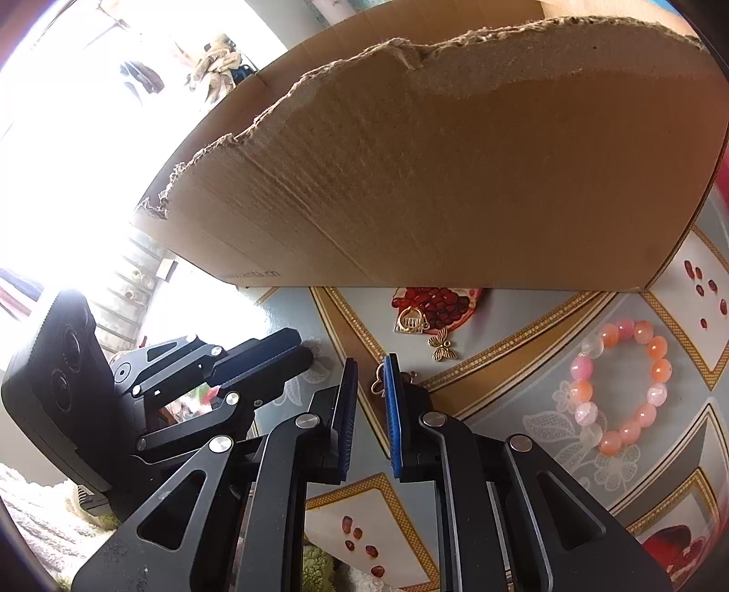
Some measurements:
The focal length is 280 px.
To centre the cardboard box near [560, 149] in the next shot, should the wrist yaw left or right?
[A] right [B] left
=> [A] right
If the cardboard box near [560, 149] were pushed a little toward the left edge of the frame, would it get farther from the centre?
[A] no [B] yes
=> [A] no
